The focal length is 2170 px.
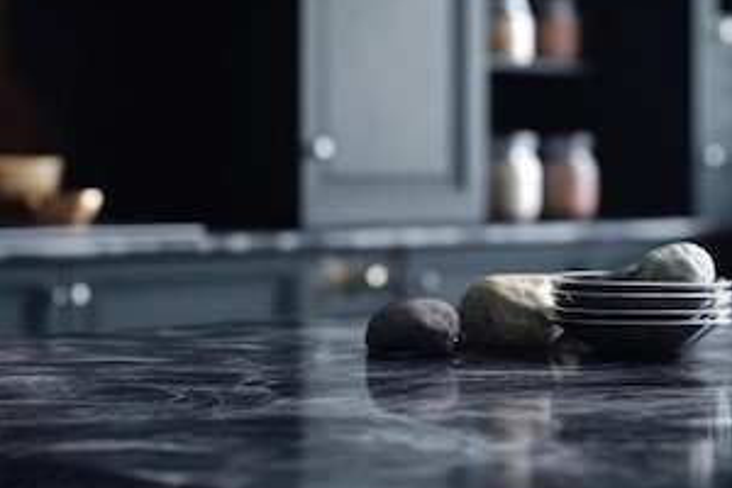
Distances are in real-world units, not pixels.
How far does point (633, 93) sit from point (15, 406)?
4764mm

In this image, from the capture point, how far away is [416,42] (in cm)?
525

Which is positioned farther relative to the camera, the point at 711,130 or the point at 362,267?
the point at 711,130

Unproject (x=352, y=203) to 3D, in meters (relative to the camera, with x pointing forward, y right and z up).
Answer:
(5.06, -0.03, 0.09)

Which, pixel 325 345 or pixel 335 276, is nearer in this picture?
pixel 325 345

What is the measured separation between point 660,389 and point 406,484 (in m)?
0.54

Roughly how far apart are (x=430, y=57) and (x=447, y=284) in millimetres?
588

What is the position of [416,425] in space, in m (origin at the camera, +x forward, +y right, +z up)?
(1.36, 0.03, -0.11)

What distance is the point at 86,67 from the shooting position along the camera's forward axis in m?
5.18

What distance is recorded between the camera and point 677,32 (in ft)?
19.6

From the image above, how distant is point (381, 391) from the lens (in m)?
1.58

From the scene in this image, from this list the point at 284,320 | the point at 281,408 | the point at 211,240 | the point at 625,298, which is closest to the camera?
the point at 281,408

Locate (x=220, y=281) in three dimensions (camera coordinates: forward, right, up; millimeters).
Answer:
(4570, -306, -80)

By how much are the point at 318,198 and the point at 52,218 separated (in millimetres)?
703

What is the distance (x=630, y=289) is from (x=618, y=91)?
4.38 meters

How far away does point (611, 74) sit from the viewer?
616 centimetres

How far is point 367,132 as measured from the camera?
16.8ft

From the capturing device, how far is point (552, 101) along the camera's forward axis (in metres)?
6.27

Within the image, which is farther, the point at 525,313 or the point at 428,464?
the point at 525,313

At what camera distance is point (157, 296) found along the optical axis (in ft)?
14.5

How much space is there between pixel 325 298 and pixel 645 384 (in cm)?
318

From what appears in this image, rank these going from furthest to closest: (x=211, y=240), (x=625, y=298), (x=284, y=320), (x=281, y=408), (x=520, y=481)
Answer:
(x=211, y=240)
(x=284, y=320)
(x=625, y=298)
(x=281, y=408)
(x=520, y=481)

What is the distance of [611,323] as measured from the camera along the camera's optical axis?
1.81m
